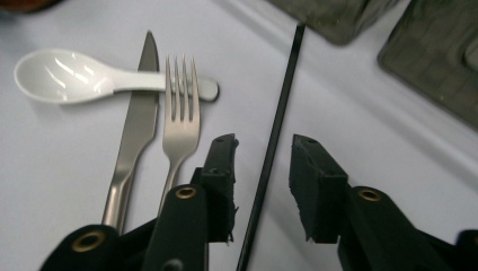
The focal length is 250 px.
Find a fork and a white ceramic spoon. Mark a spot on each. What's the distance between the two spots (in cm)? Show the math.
Fork: pixel (182, 123), depth ≈ 15.5 cm
White ceramic spoon: pixel (60, 76), depth ≈ 16.9 cm
Offset in the image plane ≈ 9.4 cm
Depth offset = 16.9 - 15.5 = 1.4 cm
Straight-line distance = √(offset in the image plane² + depth offset²) = √(9.4² + 1.4²) = 9.5 cm
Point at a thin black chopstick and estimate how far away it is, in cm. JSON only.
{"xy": [245, 256], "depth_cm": 12.4}
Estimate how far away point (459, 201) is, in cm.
12.5
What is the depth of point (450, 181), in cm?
12.9
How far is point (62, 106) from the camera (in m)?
0.174
